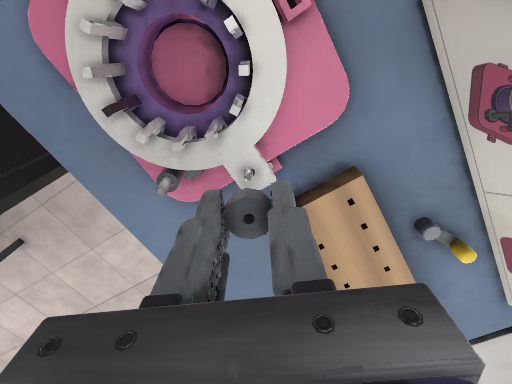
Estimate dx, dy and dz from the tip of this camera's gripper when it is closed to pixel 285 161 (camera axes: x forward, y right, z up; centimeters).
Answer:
(13.4, 3.5, 4.1)

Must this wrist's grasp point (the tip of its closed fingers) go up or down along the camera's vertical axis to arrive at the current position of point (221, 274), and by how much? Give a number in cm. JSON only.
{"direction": "down", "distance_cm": 2.8}

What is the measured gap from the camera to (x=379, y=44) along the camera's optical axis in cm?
23.8

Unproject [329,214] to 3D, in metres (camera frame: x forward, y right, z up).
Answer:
(0.287, 0.078, -0.024)

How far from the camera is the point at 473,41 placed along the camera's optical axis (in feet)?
0.691

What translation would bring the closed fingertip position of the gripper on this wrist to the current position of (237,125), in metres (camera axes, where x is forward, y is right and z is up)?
(0.027, -0.009, 0.053)

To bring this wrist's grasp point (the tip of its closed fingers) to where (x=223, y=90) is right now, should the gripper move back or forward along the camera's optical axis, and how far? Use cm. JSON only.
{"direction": "forward", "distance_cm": 4.8}

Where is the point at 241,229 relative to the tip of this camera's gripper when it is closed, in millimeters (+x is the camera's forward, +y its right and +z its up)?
(-7, -4, -12)

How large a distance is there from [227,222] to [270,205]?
0.025 metres

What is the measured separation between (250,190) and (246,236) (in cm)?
2.6

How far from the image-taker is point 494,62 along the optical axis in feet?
0.687

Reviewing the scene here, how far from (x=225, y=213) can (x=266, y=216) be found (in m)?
0.022

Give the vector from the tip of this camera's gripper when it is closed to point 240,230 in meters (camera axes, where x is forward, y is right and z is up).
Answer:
(-0.007, -0.005, -0.012)

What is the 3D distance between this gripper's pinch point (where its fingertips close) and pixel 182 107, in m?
0.106

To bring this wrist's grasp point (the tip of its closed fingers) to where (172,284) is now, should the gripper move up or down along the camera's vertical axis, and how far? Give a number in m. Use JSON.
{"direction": "down", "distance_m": 0.021}

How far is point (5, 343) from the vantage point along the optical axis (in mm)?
1686

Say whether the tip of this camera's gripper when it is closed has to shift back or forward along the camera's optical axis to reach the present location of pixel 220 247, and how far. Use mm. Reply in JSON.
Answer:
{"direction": "back", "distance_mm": 26}

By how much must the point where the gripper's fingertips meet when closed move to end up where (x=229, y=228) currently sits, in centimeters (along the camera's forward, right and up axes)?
(-0.8, -1.1, -1.1)

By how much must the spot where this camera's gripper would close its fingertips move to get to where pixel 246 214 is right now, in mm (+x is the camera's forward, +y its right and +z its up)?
(-1, -2, -4)

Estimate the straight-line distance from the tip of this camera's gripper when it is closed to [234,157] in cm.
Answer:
5.1
